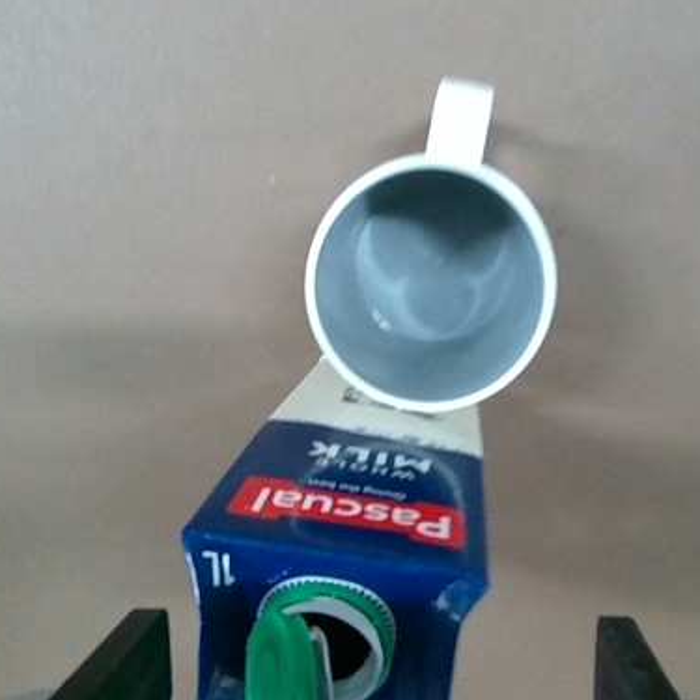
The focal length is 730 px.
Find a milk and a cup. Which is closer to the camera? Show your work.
Milk: at (342, 644), depth ≈ 15.4 cm
Cup: at (430, 280), depth ≈ 32.8 cm
Depths: 15.4 < 32.8
Closer: milk
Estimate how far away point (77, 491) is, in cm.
36.1
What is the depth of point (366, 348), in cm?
28.3
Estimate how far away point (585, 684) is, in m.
0.38
